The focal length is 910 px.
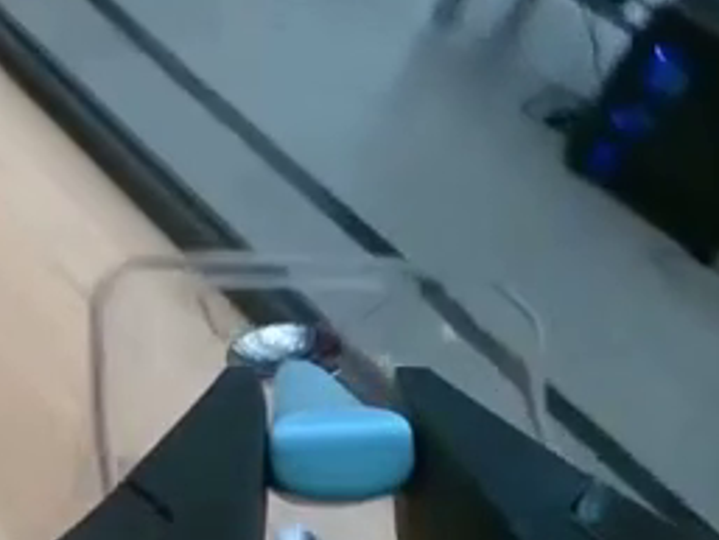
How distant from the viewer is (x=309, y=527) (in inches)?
14.10

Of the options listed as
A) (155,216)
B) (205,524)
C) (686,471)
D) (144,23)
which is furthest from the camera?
(144,23)

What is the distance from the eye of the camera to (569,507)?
0.073 meters

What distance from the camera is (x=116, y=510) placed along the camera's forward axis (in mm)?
68

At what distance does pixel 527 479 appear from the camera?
0.078 meters

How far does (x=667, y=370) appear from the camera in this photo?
6.820 ft

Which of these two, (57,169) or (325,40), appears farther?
(325,40)

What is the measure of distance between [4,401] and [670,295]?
212.2 cm

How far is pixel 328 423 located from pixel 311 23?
266.5 cm

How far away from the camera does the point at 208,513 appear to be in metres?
0.068

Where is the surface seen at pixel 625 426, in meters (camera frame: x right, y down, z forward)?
(0.518, 0.311, 1.895)

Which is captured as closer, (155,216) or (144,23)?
(155,216)

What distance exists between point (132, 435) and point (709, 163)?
86.17 inches

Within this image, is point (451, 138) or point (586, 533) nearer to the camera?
point (586, 533)

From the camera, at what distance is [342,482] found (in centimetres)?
8.8

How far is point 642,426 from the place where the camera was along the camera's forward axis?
1914 mm

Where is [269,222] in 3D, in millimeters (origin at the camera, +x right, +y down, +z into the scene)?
(-199, -103, 1943)

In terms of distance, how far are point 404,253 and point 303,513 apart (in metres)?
1.675

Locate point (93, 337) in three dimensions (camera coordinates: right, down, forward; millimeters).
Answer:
(-119, 30, 391)

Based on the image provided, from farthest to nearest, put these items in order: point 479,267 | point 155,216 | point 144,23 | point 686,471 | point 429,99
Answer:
point 429,99 > point 144,23 > point 479,267 > point 686,471 > point 155,216

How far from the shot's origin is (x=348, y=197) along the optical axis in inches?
82.76

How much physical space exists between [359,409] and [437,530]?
0.049 feet

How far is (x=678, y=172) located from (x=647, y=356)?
54.3 centimetres
